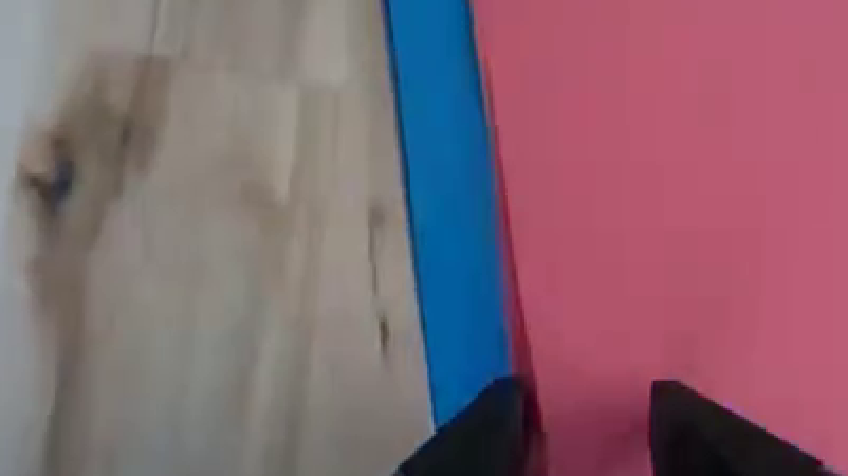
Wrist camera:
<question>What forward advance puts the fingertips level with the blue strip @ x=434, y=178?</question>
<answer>17 mm</answer>
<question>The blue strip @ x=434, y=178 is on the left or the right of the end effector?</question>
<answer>Left</answer>
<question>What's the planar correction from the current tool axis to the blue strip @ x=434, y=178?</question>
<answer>26 mm to the left and 35 mm up</answer>
